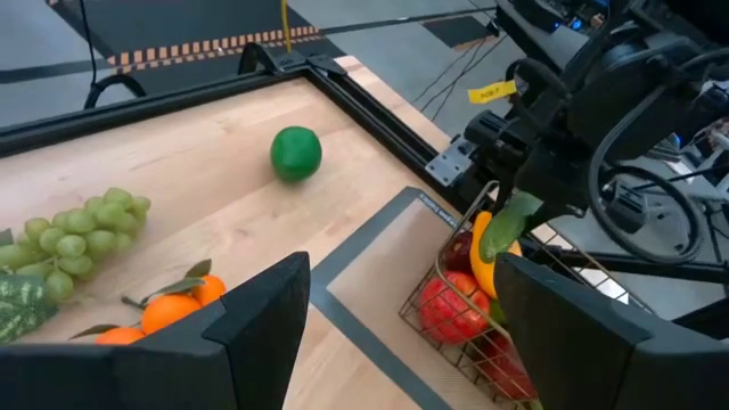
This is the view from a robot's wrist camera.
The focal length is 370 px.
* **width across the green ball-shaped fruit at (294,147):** 0.065 m
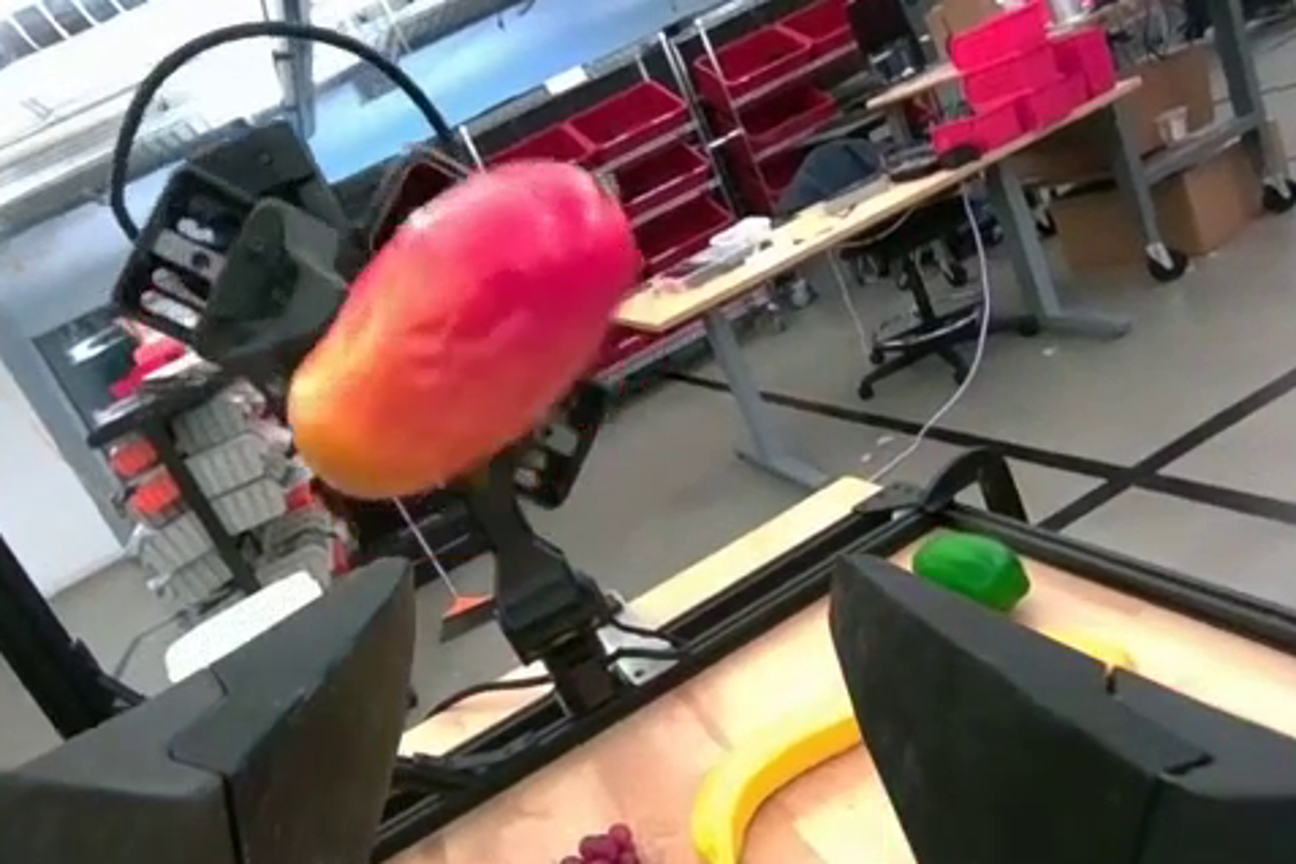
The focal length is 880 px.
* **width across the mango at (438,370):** 0.059 m
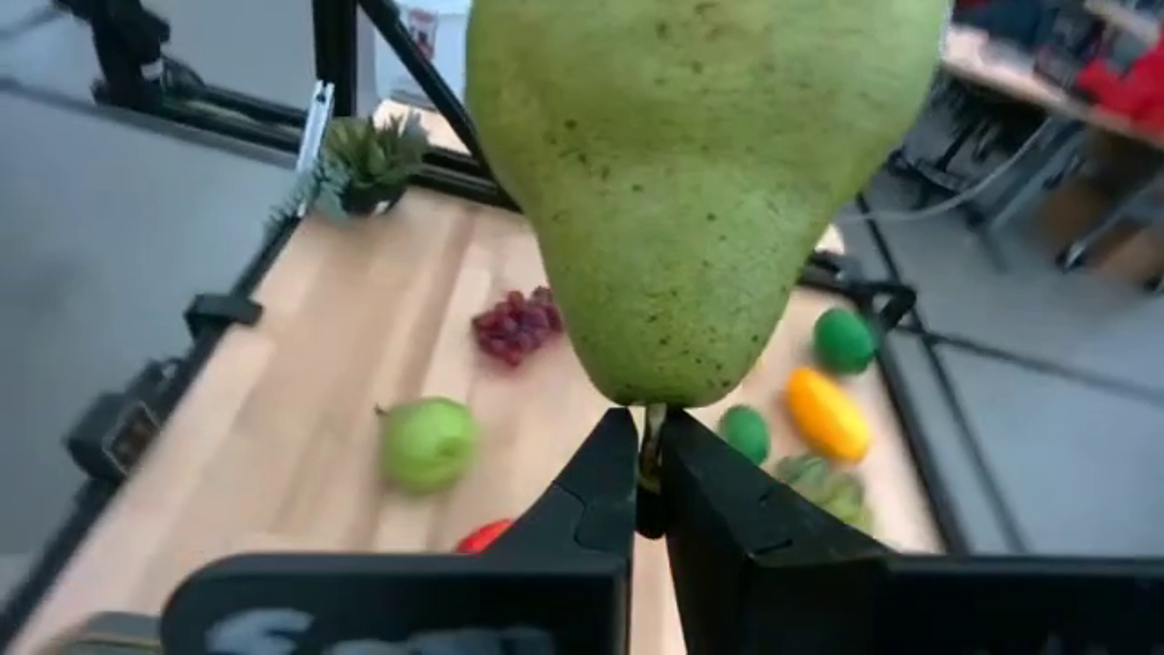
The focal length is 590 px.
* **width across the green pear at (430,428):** 0.072 m
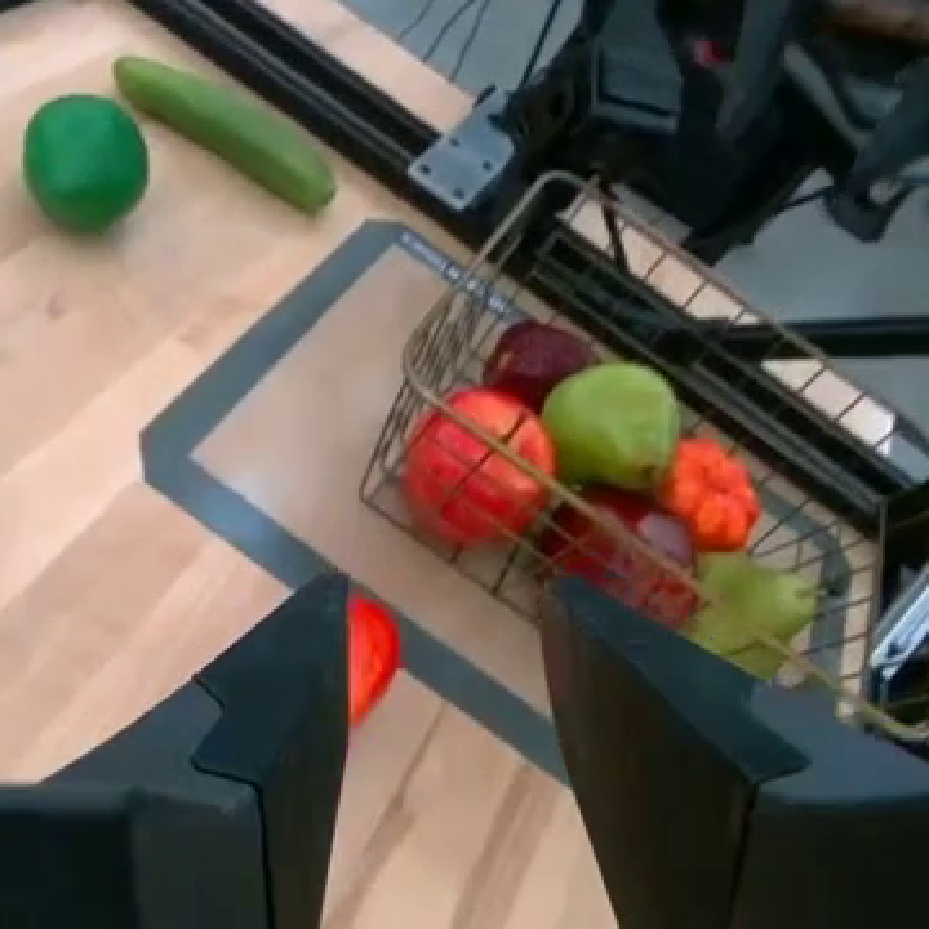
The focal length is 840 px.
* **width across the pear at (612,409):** 0.070 m
